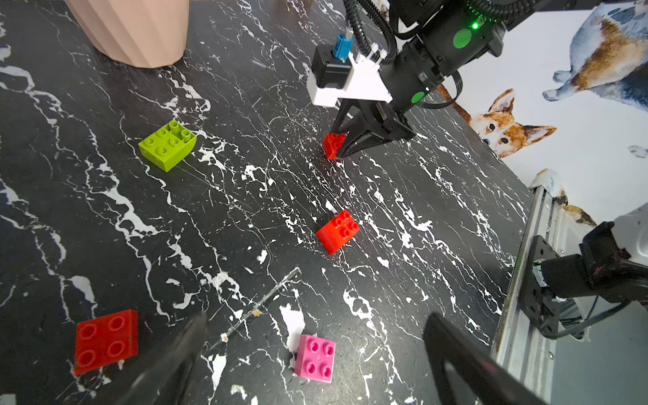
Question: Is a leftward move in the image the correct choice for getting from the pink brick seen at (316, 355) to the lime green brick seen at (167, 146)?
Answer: yes

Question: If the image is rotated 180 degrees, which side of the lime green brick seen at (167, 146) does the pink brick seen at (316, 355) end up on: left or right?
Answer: left

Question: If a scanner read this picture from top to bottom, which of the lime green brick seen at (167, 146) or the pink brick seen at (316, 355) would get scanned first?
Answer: the lime green brick

